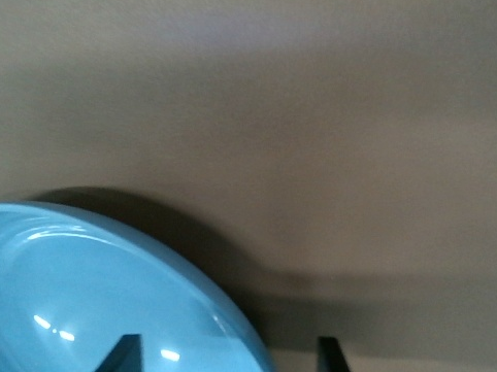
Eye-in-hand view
[request] What's the approach-axis offset to the plate at pixel x=102, y=332 from the fingertips? Use a full sentence.
[reply] Along where the gripper points, the separation between its tips and the plate at pixel x=102, y=332 is 0.040 m.
[request] The plate at pixel x=102, y=332 sideways from the fingers: how far? Use a full sentence.
[reply] Lining my fingers up with the plate at pixel x=102, y=332 takes a sideways move of 0.069 m to the left.
